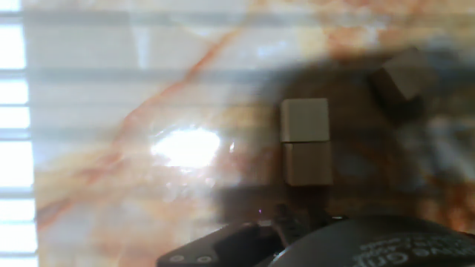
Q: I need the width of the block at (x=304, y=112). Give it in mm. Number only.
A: 33
